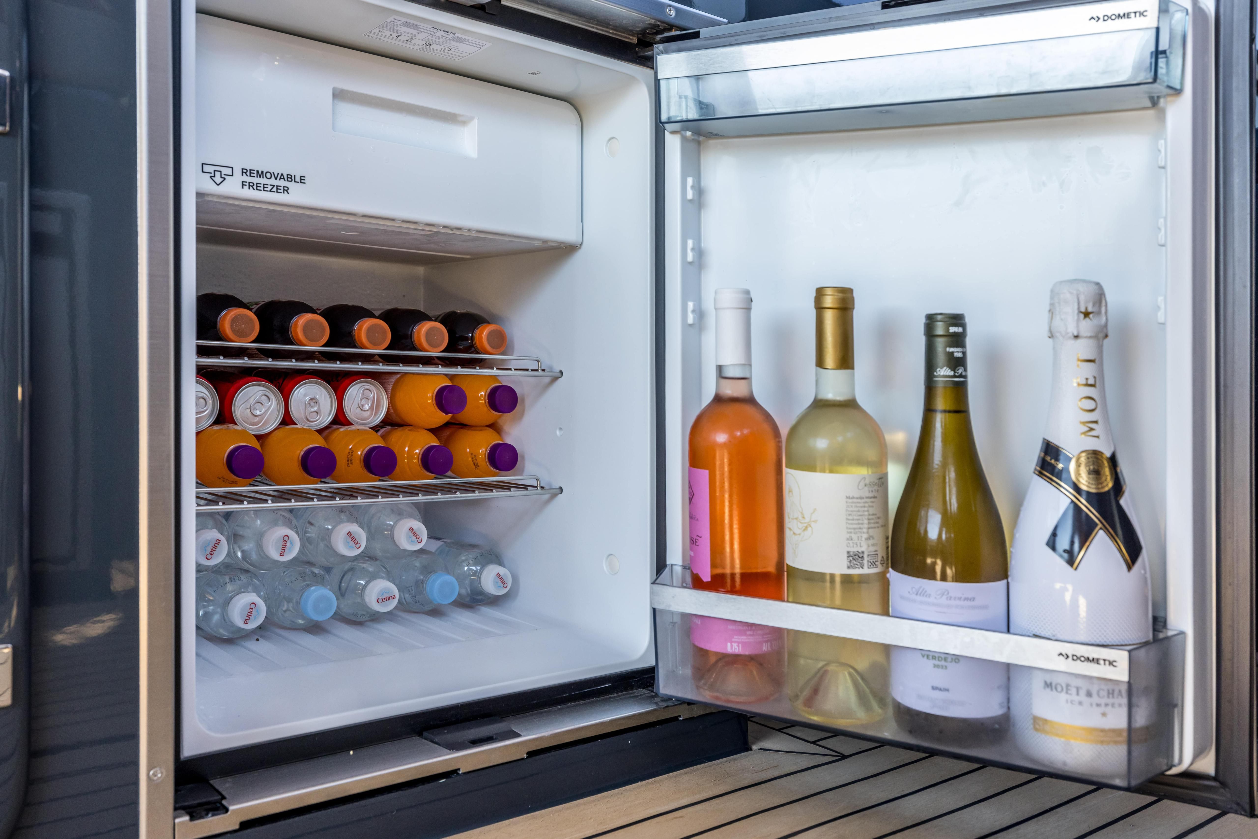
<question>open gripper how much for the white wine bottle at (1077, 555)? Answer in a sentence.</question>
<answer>The white wine bottle at (1077, 555) has a width of 9.0 cm.</answer>
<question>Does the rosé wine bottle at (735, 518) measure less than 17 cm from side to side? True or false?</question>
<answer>True.</answer>
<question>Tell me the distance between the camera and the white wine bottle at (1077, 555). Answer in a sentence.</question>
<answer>From the lens, the white wine bottle at (1077, 555) is about 93.2 cm away.</answer>
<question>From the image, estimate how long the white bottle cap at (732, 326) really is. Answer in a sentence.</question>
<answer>The physical length of the white bottle cap at (732, 326) comes to roughly 5.9 cm.</answer>
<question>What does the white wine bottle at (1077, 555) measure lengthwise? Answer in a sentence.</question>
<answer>The longest measurement of the white wine bottle at (1077, 555) is around 33.6 cm.</answer>
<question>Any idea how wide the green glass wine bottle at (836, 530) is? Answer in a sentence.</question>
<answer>A gripper closing on the green glass wine bottle at (836, 530) needs an opening of about 7.4 cm.</answer>
